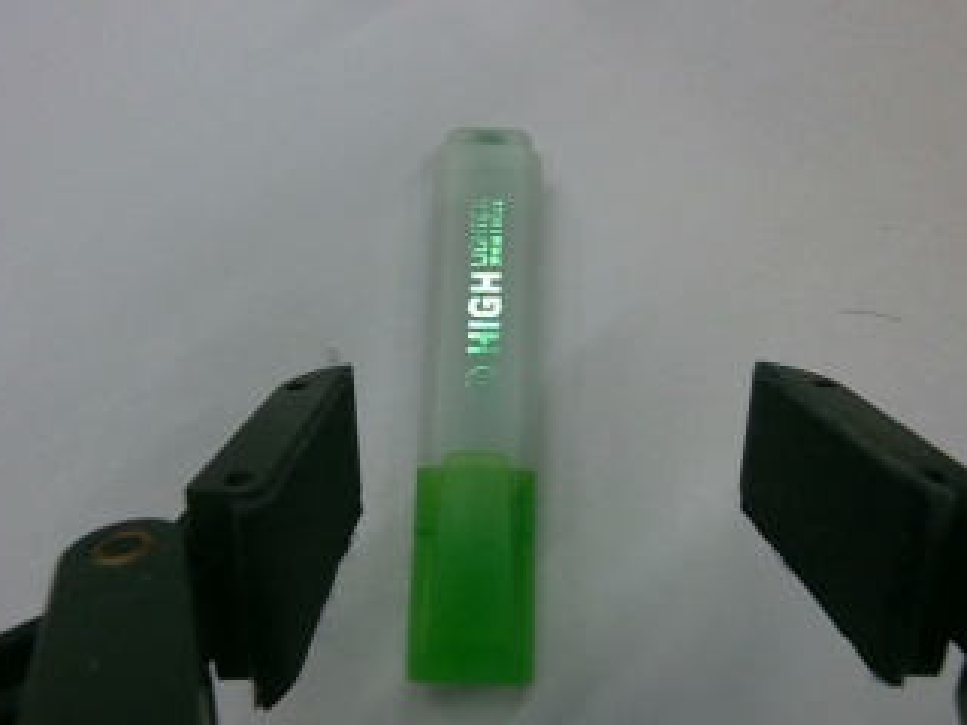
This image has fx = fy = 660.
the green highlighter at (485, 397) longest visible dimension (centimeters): 12
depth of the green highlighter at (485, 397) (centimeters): 14
